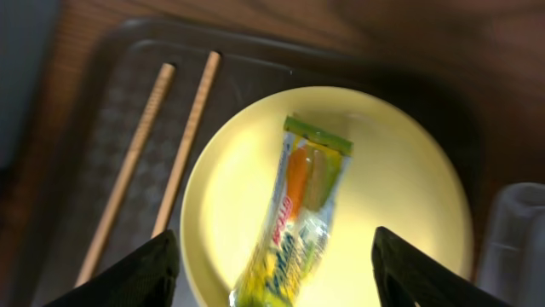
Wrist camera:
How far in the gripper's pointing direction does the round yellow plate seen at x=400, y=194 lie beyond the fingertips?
Around 91 mm to go.
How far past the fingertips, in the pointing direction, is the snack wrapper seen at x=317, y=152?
Roughly 101 mm ahead of the tips.
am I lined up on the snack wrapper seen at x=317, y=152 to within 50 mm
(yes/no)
yes
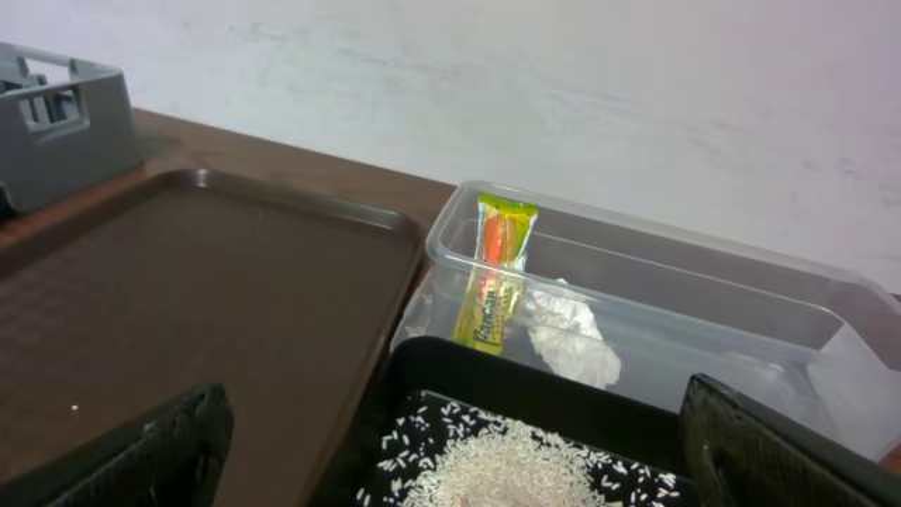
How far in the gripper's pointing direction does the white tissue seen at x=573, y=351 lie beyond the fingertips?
Around 197 mm to go.
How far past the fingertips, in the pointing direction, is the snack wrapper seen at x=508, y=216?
Roughly 258 mm ahead of the tips.
